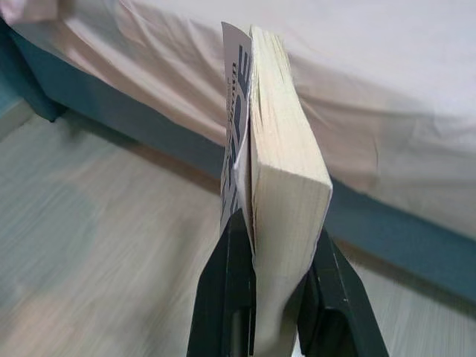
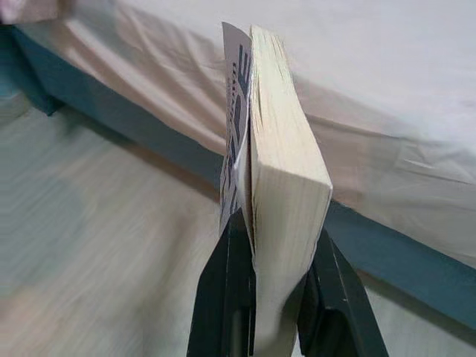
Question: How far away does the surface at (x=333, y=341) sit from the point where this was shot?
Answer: About 0.067m.

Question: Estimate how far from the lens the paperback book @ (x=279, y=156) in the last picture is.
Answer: 0.070m, roughly.

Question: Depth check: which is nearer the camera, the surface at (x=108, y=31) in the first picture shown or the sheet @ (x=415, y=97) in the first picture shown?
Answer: That's the sheet @ (x=415, y=97) in the first picture shown.

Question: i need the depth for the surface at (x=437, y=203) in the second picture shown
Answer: 0.391m from the camera.

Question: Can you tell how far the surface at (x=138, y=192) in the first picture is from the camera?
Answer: 0.806m, roughly.

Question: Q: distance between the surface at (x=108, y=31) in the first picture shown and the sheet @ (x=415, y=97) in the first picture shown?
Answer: About 0.466m apart.

